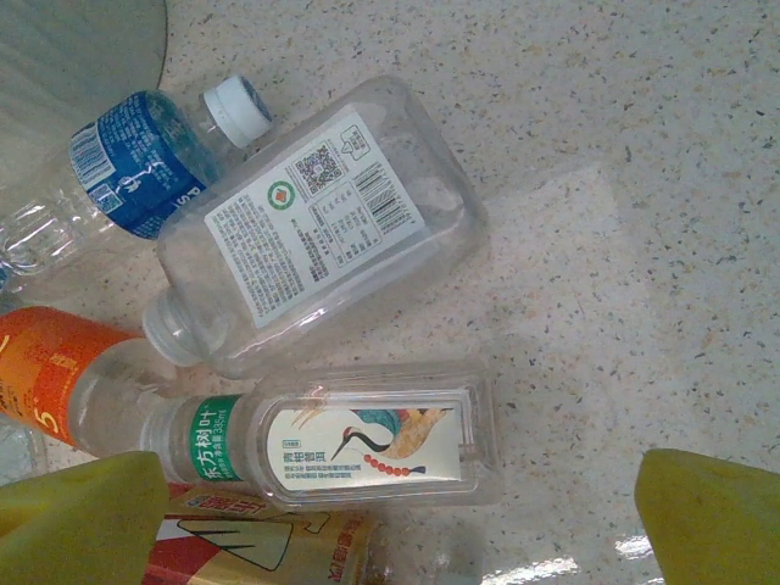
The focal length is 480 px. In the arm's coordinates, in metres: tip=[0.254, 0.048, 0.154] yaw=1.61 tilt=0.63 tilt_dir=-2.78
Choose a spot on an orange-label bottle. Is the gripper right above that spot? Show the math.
Orange-label bottle: pixel (50, 346)
Spot straight below the gripper: (448, 422)
Offset right in the picture ~ -0.182 m
Offset up in the picture ~ 0.029 m
Picture right, in the arm's axes = (cos(yaw), sin(yaw)) = (cos(1.61), sin(1.61)) = (-0.039, 0.999)
Picture up, in the arm's axes = (-sin(yaw), cos(yaw)) = (-0.999, -0.039)
Move = offset right * picture right + offset up * picture up = -0.182 * (-0.039, 0.999) + 0.029 * (-0.999, -0.039) = (-0.022, -0.183) m
New position = tip + move = (0.254, 0.048) + (-0.022, -0.183) = (0.232, -0.135) m
Length of the move = sqrt((-0.022)**2 + (-0.183)**2) = 0.184 m
Lined up (within 0.02 m)? 0.184 >= 0.02, so no
